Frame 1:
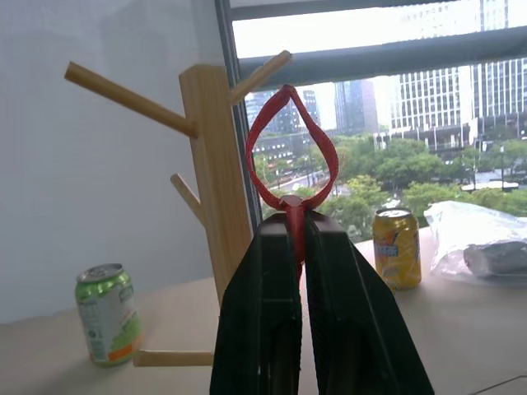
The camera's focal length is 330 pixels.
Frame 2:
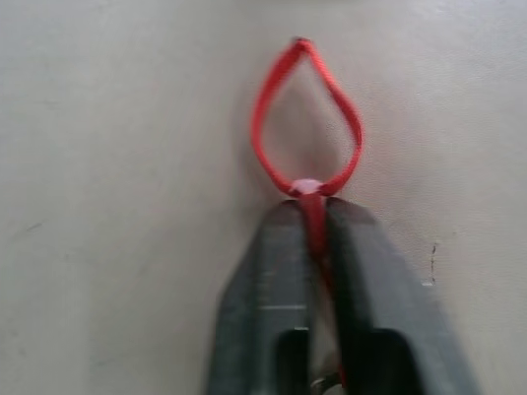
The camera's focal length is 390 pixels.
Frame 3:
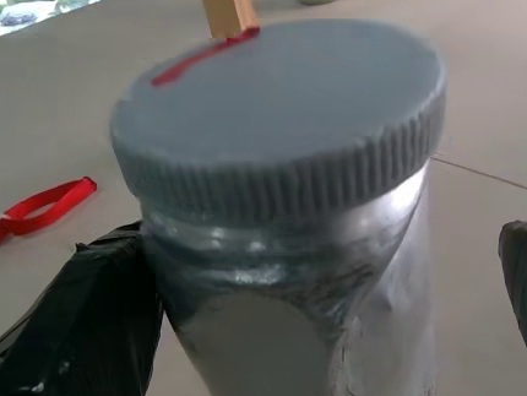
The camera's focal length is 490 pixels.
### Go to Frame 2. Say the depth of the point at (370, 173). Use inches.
4.3 in.

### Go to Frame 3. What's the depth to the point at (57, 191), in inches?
10.4 in.

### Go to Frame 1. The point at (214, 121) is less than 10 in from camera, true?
Yes.

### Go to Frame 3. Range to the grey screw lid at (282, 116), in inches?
2.4 in.

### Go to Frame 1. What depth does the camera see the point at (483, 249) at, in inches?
18.2 in.

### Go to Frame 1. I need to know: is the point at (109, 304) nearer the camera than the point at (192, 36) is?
Yes.

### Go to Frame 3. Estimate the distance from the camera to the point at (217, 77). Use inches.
3.0 in.

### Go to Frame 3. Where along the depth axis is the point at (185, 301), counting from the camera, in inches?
2.9 in.

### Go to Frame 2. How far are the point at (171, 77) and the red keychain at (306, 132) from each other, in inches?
1.9 in.

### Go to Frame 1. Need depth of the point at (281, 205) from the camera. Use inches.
4.0 in.

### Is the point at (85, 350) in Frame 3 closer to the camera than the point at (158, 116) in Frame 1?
Yes.

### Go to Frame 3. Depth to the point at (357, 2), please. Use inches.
18.0 in.

